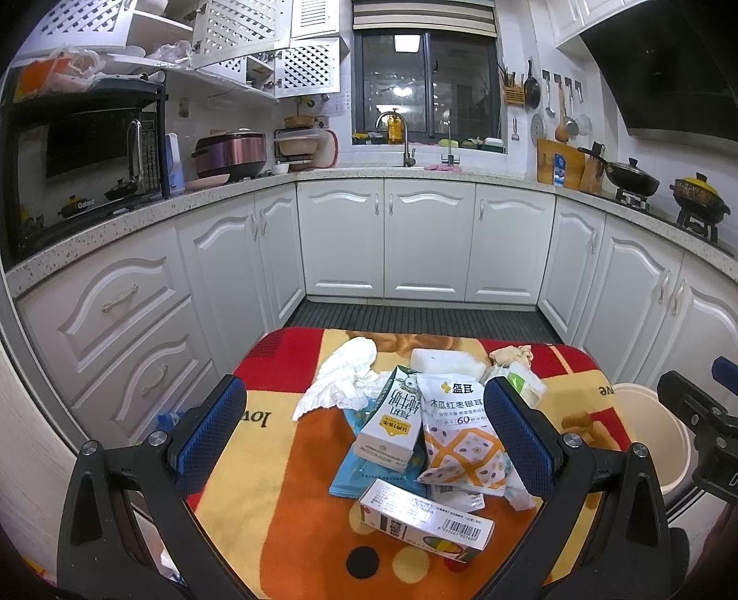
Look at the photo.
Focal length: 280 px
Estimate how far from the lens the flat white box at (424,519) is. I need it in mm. Roughly 160 mm.
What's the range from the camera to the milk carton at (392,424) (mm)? Roughly 229 mm.
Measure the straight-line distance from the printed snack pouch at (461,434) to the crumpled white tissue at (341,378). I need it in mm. Roughly 160 mm.
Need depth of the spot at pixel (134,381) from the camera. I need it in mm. Roughly 456 mm.
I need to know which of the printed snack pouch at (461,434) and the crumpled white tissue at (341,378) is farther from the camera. The crumpled white tissue.
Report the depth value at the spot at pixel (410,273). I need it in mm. Roughly 1519 mm.
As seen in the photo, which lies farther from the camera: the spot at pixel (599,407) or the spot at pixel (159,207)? The spot at pixel (159,207).
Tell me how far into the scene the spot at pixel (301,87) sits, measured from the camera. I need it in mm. Roughly 1283 mm.
